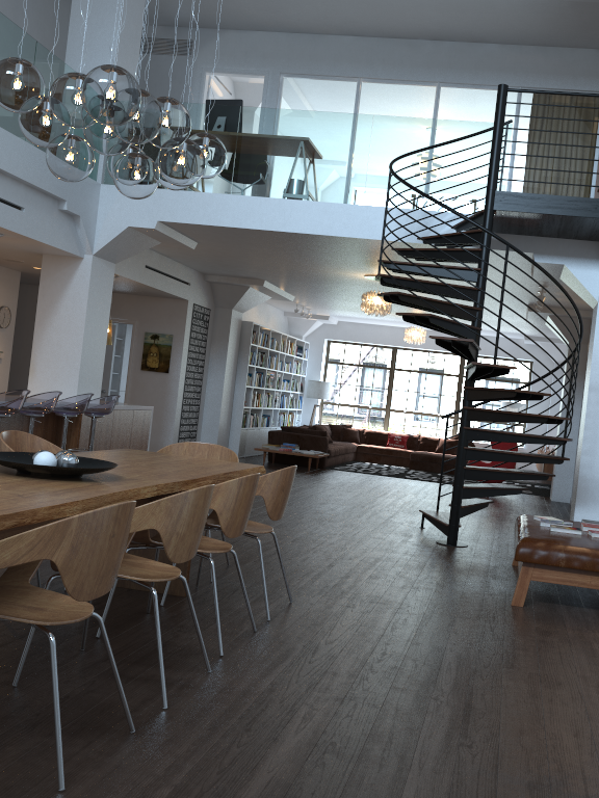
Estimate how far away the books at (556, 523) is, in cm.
707.9
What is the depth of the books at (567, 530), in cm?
680.8
